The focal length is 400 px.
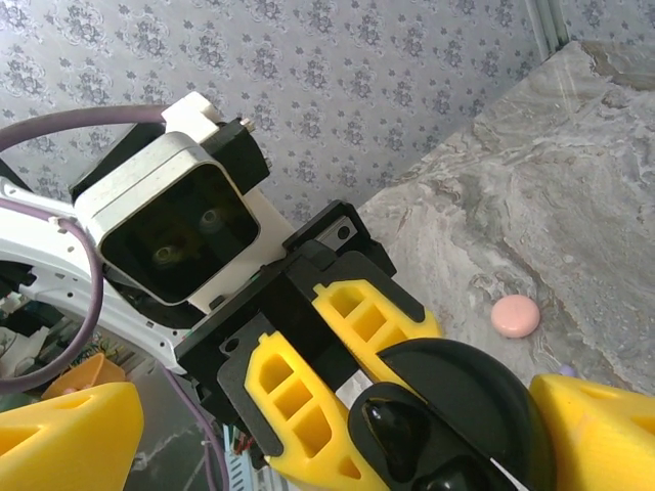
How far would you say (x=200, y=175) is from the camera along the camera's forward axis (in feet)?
0.37

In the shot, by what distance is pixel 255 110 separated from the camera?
68.3 cm

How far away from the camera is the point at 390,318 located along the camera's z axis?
12.8 centimetres

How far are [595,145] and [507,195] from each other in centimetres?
12.7

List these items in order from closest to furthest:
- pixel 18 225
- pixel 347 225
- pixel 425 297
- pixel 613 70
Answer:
pixel 347 225 < pixel 18 225 < pixel 425 297 < pixel 613 70

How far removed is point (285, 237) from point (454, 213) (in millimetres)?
481

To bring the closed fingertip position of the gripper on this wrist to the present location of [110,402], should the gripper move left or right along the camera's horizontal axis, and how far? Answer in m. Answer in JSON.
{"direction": "left", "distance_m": 0.047}

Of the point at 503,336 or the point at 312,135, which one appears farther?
the point at 312,135

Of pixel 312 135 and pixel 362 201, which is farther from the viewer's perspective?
pixel 362 201

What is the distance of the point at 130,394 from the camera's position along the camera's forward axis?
90 mm

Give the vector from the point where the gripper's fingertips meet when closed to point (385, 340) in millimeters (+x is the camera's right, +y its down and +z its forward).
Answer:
(16, -6, 30)

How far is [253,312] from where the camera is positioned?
155 mm

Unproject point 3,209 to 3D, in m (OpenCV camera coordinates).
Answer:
(-0.257, -0.029, 0.313)

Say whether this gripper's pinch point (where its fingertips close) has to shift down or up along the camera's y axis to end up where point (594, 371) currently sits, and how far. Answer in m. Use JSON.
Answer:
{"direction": "down", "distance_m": 0.081}

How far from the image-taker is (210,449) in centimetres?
57.8

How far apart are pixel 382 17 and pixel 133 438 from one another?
73.4 centimetres

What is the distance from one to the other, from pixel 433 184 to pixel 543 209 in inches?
7.82

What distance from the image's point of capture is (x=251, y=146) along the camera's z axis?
13.3 cm

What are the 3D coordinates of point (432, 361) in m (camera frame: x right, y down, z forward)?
(0.025, 0.028, 0.095)

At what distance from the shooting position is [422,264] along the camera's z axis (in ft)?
1.88

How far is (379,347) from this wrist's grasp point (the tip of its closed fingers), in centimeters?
3.3

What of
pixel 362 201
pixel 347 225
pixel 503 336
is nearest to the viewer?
pixel 347 225

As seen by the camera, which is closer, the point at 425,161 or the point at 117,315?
the point at 117,315

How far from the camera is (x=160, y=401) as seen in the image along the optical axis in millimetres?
725

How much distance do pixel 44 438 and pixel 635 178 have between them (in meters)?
0.58

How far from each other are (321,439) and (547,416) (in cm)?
6.1

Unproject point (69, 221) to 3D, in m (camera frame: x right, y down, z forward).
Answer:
(-0.197, -0.019, 0.301)
